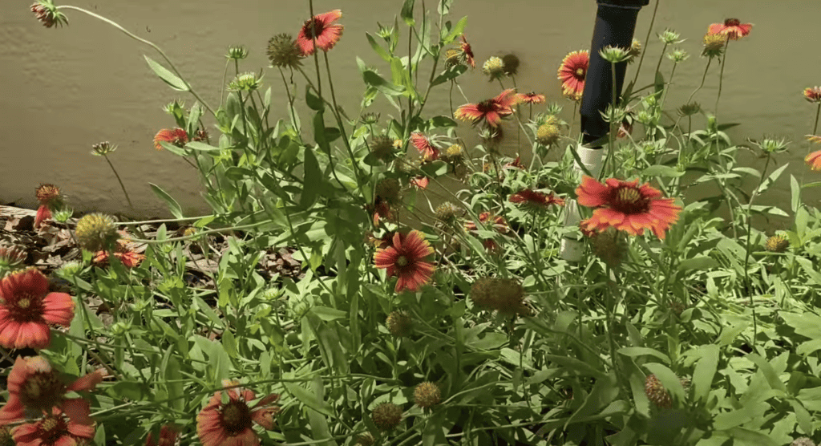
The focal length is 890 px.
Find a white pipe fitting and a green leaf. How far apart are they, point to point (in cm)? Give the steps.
White pipe fitting: at (572, 207), depth ~ 98.5 cm
Green leaf: at (705, 372), depth ~ 70.6 cm
Offset across the image ~ 14.6 cm
Depth offset = 98.5 - 70.6 = 27.9 cm
Distance = sqrt(offset across the image**2 + depth offset**2) = sqrt(14.6**2 + 27.9**2) = 31.5 cm
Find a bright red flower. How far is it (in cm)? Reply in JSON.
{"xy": [626, 206], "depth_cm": 65.5}
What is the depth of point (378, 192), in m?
0.83
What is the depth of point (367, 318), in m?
0.89
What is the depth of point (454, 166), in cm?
100.3
